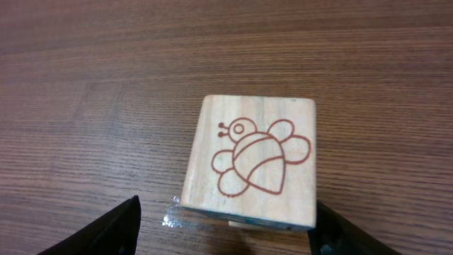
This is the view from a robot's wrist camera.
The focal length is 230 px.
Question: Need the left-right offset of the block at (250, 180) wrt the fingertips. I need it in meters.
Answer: Right by 0.007 meters

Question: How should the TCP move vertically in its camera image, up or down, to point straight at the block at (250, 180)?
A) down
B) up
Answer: B)

